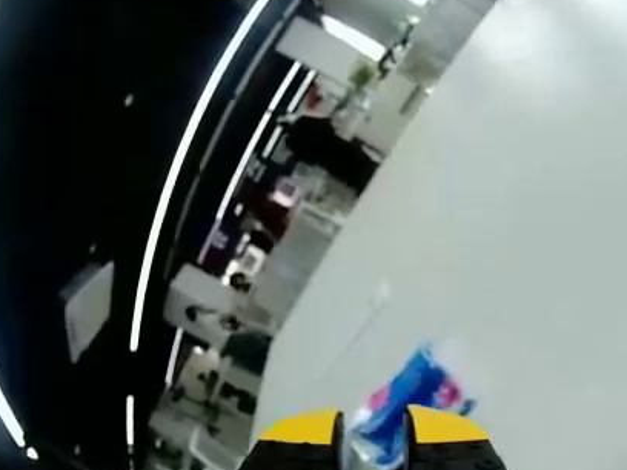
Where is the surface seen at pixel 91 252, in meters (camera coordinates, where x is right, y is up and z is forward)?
(-2.449, -0.129, 2.946)

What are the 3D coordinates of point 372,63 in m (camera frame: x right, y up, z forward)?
(0.590, 1.931, 3.236)

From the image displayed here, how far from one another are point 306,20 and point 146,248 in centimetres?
454.6

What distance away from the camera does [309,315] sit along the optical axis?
1.001 m

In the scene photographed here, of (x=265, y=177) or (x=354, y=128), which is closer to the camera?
(x=354, y=128)

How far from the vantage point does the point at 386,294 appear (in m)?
0.550

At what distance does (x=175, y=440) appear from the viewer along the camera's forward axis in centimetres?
393.0

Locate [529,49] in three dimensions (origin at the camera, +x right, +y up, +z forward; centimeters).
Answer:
(38.7, 36.9, 44.3)

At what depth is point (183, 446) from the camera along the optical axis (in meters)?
3.893

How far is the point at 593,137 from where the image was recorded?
0.766 feet

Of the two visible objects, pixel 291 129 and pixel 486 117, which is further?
pixel 291 129

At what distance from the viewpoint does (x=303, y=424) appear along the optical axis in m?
0.089

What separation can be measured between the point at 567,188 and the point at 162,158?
4.210 meters

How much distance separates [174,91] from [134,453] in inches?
205.33

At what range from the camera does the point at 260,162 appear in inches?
137.76

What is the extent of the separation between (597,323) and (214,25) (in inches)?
169.38

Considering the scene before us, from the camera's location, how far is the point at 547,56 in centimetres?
37.5

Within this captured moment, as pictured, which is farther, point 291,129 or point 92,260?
point 92,260

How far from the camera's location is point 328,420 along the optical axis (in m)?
0.092

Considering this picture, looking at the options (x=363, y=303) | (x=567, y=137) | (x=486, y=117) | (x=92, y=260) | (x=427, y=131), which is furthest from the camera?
(x=92, y=260)

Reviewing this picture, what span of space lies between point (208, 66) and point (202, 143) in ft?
4.570

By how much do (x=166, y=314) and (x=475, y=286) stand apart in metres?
4.828

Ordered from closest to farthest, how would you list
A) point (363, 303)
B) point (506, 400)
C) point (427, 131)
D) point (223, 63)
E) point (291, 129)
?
point (506, 400) → point (363, 303) → point (427, 131) → point (291, 129) → point (223, 63)
